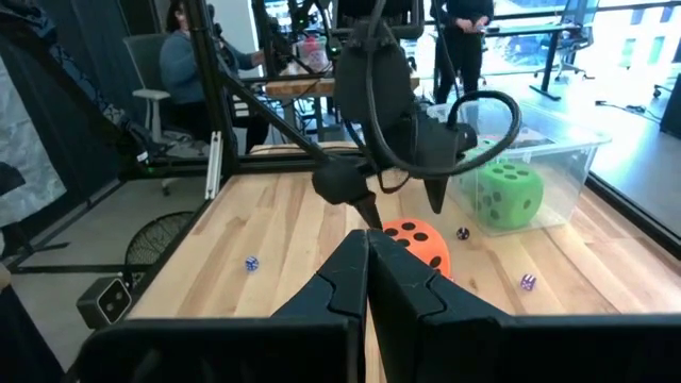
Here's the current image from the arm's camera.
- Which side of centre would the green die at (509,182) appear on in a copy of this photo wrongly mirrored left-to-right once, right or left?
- left
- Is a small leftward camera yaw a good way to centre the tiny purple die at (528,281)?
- no
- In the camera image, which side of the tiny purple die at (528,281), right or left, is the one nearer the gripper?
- left
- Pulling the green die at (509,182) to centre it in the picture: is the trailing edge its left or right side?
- right
